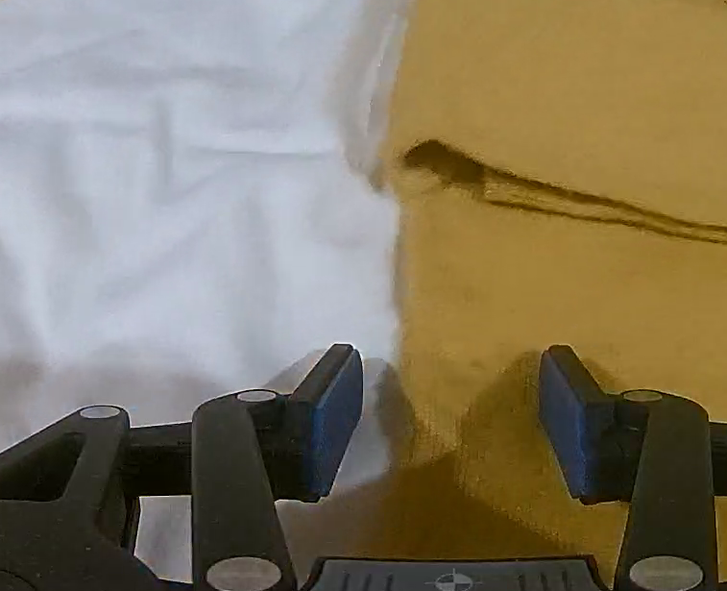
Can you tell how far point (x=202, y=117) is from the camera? 211 mm
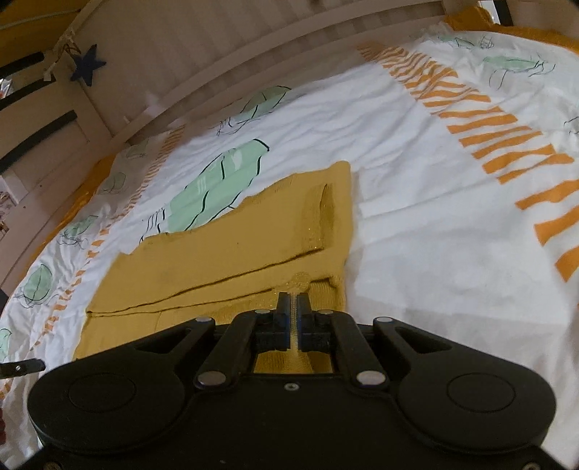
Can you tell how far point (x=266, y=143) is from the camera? 460 mm
